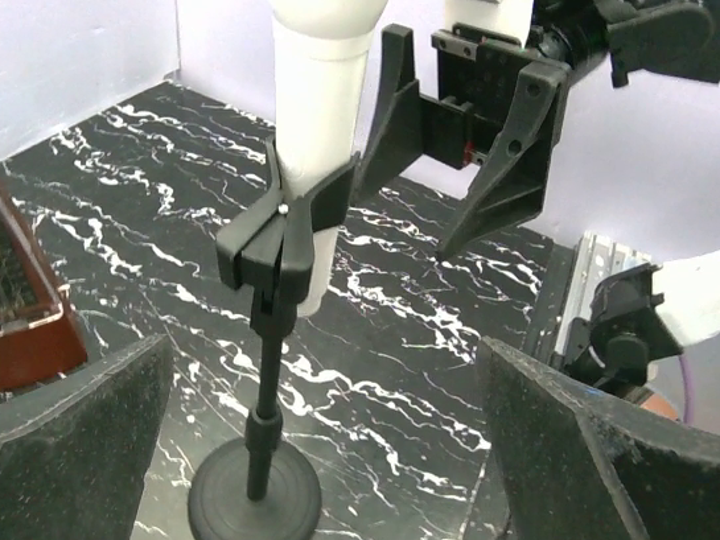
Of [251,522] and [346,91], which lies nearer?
[346,91]

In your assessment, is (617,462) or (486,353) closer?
(617,462)

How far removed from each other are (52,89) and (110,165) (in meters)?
0.14

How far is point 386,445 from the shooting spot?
0.48 meters

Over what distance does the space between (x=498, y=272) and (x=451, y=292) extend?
87 millimetres

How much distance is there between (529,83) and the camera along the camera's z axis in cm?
29.2

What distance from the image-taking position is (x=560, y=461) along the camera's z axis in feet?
0.32

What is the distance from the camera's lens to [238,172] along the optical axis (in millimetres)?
745

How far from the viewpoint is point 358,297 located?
613mm

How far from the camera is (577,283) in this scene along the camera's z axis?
71.1cm

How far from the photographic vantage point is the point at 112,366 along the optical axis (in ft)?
0.36

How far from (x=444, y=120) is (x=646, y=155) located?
1.497ft

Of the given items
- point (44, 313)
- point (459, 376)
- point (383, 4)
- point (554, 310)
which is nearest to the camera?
point (383, 4)

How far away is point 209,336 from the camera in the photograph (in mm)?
531

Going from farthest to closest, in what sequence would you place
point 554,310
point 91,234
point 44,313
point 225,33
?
point 225,33
point 554,310
point 91,234
point 44,313

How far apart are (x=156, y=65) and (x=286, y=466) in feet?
2.44

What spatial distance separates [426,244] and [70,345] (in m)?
0.45

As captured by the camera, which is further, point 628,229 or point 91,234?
point 628,229

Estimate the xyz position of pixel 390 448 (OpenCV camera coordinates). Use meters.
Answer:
(0.028, 0.167, 0.481)

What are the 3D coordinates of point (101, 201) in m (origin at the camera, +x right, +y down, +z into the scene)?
(-0.333, -0.088, 0.647)

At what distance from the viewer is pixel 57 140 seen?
0.72 meters

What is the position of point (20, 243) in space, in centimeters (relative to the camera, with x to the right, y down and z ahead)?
(-27.1, -2.1, 39.5)

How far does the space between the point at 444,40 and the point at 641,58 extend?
0.417ft
